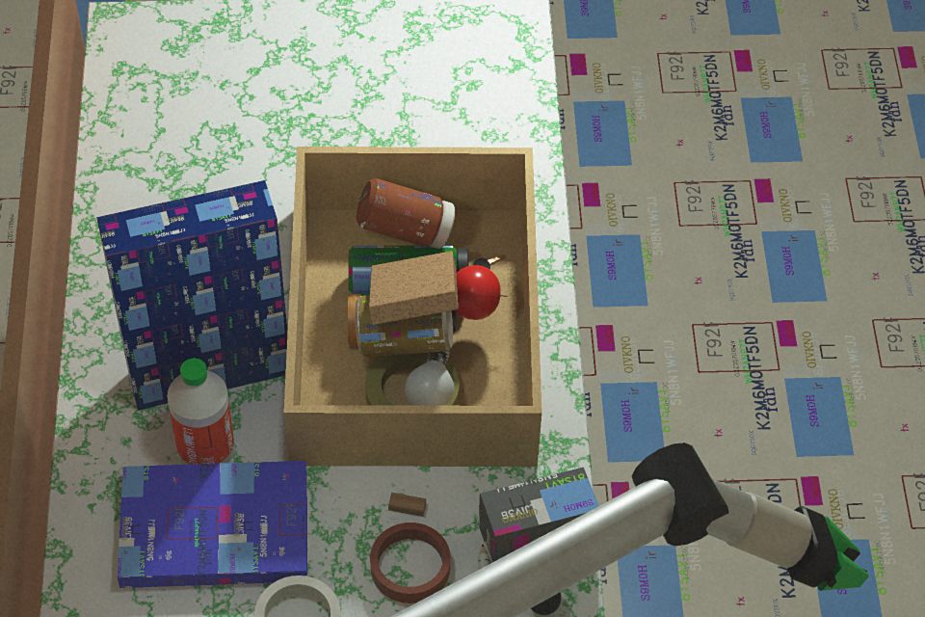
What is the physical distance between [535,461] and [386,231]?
1.118 ft

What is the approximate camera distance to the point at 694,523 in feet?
6.74

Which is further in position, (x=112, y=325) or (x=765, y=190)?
(x=765, y=190)

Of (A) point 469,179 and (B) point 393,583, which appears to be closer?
(B) point 393,583

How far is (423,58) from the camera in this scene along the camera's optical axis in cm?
293.3

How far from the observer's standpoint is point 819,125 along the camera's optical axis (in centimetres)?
398.7

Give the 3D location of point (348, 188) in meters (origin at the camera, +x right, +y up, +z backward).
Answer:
(-0.148, 0.155, -2.737)

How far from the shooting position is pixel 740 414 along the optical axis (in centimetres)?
361.2

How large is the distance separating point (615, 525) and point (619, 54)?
219.9cm

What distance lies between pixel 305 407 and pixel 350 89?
607 mm

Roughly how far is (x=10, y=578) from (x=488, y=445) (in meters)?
0.58

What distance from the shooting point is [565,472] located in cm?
246.3

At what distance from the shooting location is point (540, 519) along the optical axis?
7.963 feet

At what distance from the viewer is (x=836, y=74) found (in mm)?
4062

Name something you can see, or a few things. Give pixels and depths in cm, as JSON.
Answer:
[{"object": "bulb", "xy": [431, 382], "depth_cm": 252.2}, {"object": "block", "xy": [407, 504], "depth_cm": 250.7}]

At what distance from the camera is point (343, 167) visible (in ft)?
8.86

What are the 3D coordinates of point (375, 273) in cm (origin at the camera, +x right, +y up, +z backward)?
(-10.7, 4.3, -258.0)

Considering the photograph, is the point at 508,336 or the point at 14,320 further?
the point at 508,336
